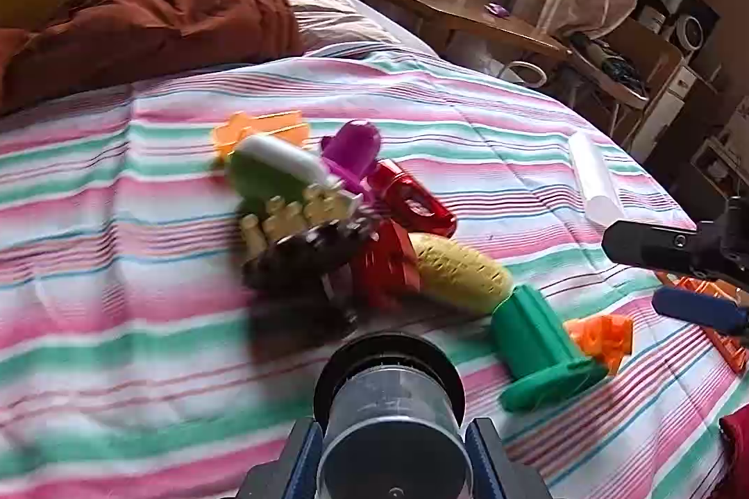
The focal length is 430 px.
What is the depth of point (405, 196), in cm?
27.1
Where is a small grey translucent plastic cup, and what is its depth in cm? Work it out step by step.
Position in the image: (392, 447)
Opposite edges: (322, 443), (462, 435)
Size in the image = sqrt((462 - 322)^2 + (443 - 435)^2) = 140 px
Real size: about 3.5 cm
Distance = focal length * real size / size in the image = 430 * 3.5 / 140 = 10.8 cm
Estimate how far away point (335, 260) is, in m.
0.187
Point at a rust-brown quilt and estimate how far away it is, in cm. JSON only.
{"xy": [125, 10], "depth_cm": 25.5}
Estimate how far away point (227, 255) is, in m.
0.218
